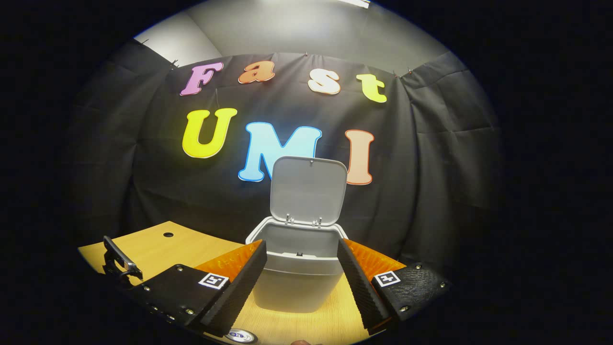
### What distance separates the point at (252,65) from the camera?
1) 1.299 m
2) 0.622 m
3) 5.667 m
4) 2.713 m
2

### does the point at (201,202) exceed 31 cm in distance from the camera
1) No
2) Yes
2

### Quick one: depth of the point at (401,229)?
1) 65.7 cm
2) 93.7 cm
1

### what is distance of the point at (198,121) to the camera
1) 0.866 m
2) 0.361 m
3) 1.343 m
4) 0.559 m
4

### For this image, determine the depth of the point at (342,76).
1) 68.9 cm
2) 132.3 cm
1

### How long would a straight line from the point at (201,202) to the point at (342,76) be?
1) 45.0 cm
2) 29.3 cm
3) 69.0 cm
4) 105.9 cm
4

